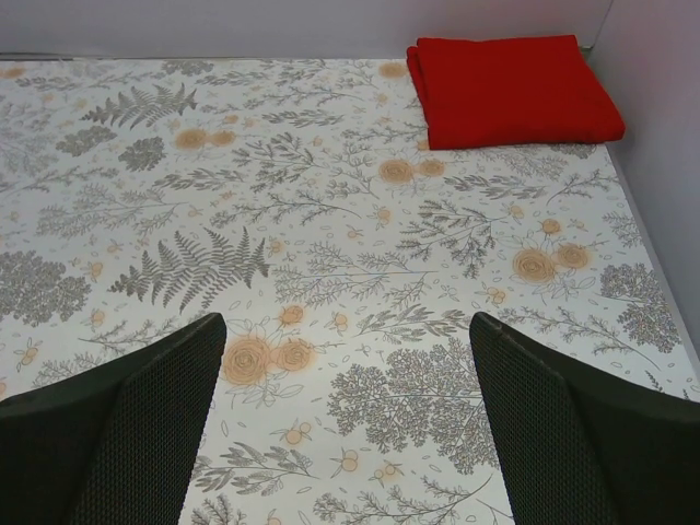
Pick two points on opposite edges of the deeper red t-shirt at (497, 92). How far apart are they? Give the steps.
Real size ≈ 22.7 cm
Opposite edges: (416, 94), (604, 90)
Size in pixels = √((604 − 416)² + (94 − 90)²) = 188 px
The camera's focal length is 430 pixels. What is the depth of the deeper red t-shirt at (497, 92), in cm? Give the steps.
Distance from the camera = focal length × real size / size in pixels = 430 × 22.7 / 188 = 51.9 cm
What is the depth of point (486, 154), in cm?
49.7
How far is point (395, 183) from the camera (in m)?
0.477
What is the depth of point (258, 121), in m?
0.550
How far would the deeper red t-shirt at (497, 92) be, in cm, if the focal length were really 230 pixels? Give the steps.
Distance from the camera = focal length × real size / size in pixels = 230 × 22.7 / 188 = 27.8 cm
